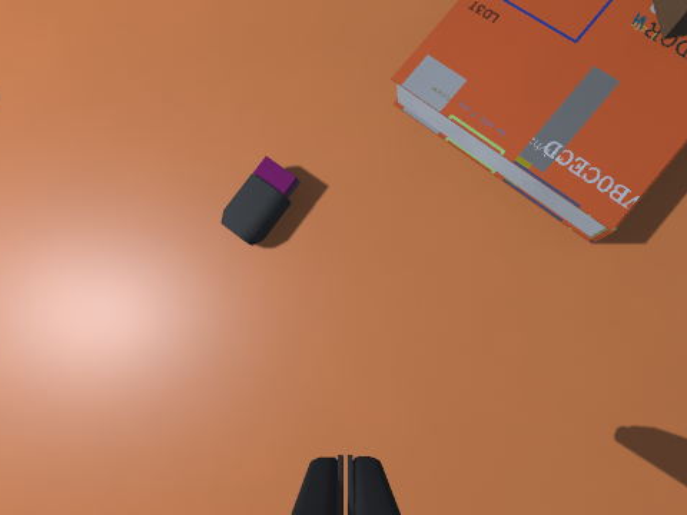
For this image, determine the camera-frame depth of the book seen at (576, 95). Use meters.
Looks like 0.193 m.
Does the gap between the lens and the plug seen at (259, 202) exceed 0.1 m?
yes
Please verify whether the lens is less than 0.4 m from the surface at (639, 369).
yes
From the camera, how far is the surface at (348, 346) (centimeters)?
I'd estimate 21.4 cm.
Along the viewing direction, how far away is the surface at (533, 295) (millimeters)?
The depth is 204 mm.
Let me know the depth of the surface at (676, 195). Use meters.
0.202 m from the camera.
